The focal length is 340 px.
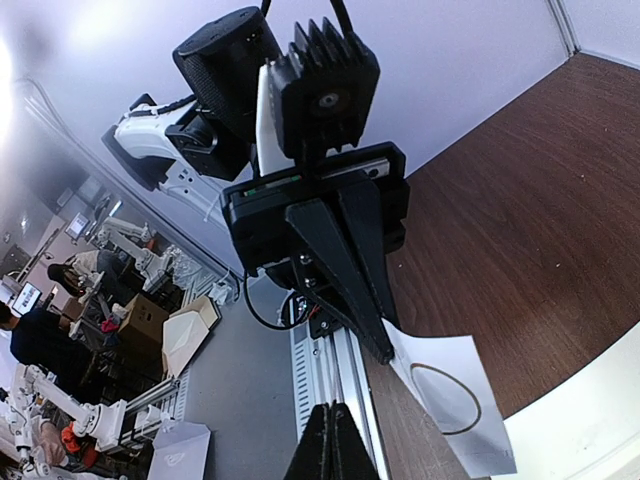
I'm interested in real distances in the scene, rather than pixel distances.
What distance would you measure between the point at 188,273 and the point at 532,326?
95.1 cm

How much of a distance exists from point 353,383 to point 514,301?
24.0 cm

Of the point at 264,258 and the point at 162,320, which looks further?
the point at 162,320

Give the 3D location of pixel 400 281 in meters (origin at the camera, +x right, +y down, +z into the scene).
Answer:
(0.116, 0.067, 0.508)

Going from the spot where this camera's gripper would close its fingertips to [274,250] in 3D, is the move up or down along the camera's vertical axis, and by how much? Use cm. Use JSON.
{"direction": "up", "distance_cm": 4.8}

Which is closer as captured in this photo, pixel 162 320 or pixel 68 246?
pixel 162 320

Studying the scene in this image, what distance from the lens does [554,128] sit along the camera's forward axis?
18.34 inches

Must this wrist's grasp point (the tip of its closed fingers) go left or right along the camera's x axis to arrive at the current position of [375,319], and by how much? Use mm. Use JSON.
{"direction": "right", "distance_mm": 19}

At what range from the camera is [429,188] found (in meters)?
0.598

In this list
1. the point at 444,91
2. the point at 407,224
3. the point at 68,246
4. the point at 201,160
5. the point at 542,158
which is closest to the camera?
the point at 201,160

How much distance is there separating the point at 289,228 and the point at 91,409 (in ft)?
3.309

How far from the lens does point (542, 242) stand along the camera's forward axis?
14.84 inches

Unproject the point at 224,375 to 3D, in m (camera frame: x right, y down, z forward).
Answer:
(-0.206, 0.283, 0.639)

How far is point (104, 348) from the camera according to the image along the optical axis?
8.663 feet

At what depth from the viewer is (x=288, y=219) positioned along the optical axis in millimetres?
150

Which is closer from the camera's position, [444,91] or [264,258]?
[264,258]

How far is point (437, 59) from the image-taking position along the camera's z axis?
1.898 ft

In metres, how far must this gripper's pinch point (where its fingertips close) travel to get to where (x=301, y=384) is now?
0.439

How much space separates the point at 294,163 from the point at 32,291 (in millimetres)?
3706

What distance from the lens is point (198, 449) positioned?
522 millimetres

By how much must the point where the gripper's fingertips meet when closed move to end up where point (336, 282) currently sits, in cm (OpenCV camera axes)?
(0.4, -3.5, 5.3)

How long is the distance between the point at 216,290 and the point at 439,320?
0.591 meters

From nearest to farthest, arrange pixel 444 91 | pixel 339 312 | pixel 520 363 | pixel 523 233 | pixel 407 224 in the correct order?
pixel 339 312 < pixel 520 363 < pixel 523 233 < pixel 407 224 < pixel 444 91

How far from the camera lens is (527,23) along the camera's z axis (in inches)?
21.27

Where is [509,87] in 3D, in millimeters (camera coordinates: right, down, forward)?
(405, -329, 617)

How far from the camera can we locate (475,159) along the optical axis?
559 millimetres

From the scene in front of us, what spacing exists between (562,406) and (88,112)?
2.887ft
